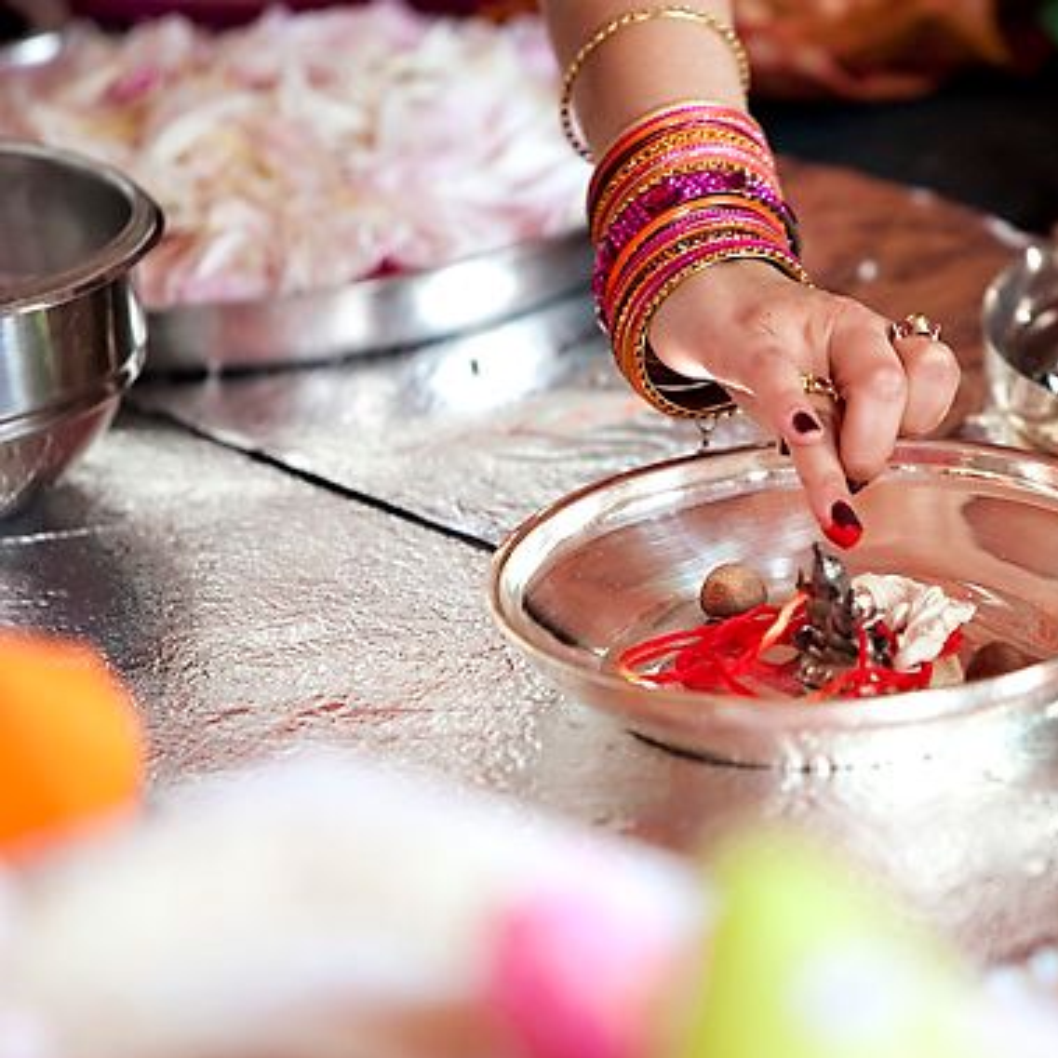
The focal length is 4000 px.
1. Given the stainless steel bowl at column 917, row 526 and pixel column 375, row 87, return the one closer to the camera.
The stainless steel bowl at column 917, row 526 is nearer the lens.
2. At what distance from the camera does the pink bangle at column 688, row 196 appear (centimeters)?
135.3 centimeters, roughly.
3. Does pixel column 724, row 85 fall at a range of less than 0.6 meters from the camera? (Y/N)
N
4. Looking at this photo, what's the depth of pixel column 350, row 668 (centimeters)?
Roughly 131.3 centimeters.
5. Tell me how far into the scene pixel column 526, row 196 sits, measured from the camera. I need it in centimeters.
About 160.0 centimeters.
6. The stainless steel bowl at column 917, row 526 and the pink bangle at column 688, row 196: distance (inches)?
It's about 5.5 inches.
